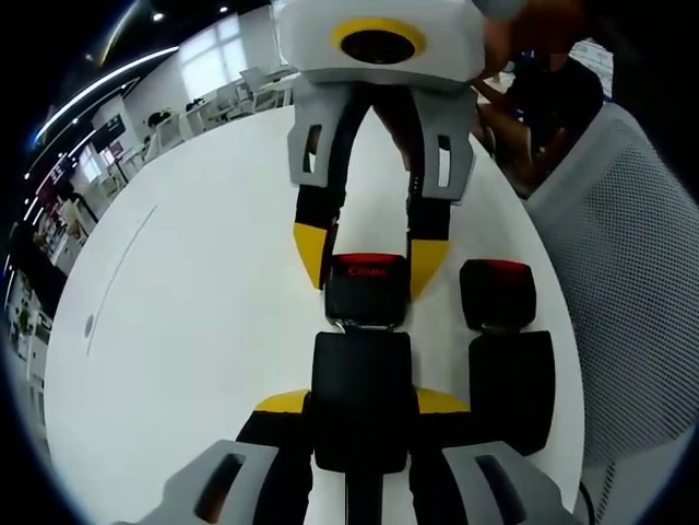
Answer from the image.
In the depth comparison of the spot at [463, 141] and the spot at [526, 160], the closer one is the spot at [463, 141].
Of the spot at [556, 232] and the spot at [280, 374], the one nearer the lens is the spot at [280, 374].
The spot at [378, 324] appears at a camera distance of 14 cm.
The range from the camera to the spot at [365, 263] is 15 cm.
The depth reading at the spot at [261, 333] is 15 cm.
